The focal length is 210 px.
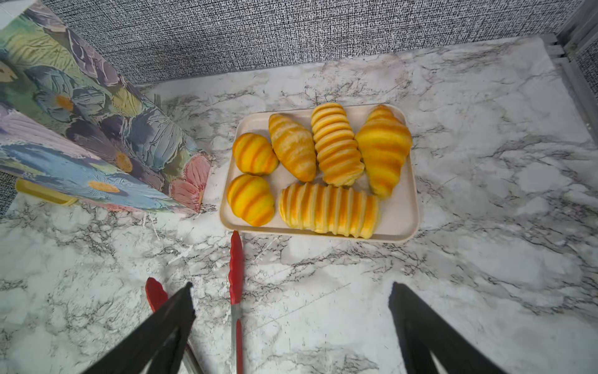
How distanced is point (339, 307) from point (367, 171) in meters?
0.183

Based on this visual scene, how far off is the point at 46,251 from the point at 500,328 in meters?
0.750

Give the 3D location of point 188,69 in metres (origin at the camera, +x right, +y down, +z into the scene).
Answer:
(-0.271, -0.277, 0.552)

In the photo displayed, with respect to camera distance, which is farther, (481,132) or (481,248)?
(481,132)

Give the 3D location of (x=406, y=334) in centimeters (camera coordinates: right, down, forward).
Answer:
(4.9, 6.0, 8.8)

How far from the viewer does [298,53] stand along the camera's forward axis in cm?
47.5

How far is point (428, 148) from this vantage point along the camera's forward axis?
0.335m

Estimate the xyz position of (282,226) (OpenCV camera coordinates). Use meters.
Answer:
(-0.014, 0.066, 0.333)

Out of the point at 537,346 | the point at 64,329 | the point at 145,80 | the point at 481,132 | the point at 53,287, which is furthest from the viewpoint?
the point at 145,80

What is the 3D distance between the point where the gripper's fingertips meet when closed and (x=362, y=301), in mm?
224

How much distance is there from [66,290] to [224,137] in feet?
1.253

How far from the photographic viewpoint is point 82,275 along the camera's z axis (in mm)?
381

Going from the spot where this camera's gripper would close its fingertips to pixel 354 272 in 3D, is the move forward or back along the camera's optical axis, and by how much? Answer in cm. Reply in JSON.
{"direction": "forward", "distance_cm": 19.4}

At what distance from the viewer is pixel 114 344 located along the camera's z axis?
0.322 m

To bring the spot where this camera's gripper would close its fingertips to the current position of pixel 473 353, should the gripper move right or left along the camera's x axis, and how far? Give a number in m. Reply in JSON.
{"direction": "right", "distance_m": 0.053}

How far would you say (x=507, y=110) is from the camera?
13.02 inches

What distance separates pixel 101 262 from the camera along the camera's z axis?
0.384m

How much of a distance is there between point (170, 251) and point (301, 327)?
247mm

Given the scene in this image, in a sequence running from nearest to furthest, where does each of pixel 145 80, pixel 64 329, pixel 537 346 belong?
pixel 537 346
pixel 64 329
pixel 145 80

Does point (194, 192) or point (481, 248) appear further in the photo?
point (194, 192)

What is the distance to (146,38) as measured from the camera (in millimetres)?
501

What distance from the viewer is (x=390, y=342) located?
0.253 meters

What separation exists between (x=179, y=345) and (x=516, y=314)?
0.348 m

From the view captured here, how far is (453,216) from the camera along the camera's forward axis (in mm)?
290

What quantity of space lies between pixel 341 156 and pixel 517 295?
0.257 meters

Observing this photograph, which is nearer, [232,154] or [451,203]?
[451,203]

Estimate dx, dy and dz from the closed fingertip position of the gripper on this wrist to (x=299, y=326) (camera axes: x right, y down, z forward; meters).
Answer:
(0.010, 0.130, 0.184)
